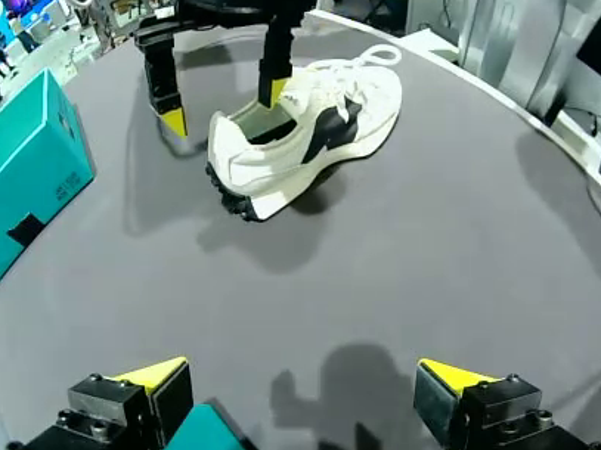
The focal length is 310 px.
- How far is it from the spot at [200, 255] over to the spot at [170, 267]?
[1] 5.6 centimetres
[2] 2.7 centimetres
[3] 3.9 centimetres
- [3]
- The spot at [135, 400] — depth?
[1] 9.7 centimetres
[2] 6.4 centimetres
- [2]
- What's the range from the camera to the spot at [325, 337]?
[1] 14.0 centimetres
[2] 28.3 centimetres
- [2]
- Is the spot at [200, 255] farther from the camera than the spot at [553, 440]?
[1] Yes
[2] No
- [1]
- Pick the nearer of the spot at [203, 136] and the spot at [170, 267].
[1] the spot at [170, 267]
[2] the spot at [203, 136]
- [1]
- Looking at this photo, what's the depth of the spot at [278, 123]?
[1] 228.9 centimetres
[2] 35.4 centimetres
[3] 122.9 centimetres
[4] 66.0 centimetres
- [2]
